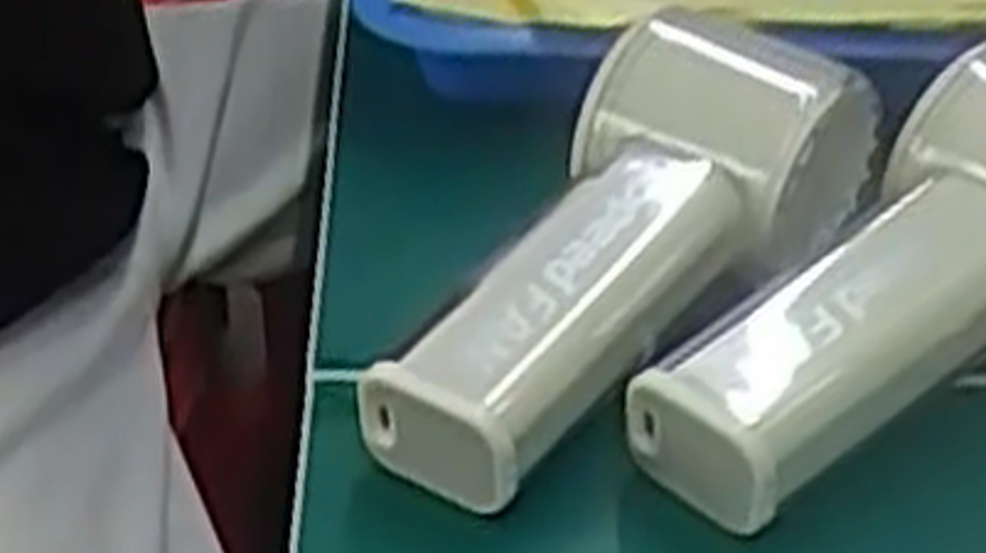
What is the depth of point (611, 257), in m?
0.43
